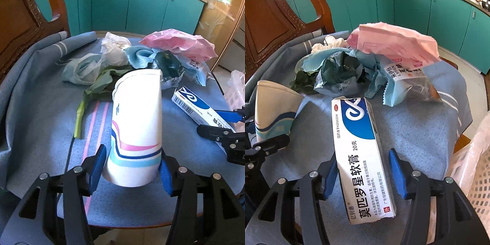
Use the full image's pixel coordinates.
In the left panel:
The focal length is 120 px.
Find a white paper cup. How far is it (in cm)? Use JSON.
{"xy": [136, 128], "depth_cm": 9.2}
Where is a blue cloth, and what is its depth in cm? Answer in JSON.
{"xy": [37, 118], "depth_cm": 14.5}
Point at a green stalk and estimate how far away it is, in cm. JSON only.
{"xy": [95, 87], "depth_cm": 14.4}
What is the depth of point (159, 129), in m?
0.095
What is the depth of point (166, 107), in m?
0.176
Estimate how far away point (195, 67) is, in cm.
16.9
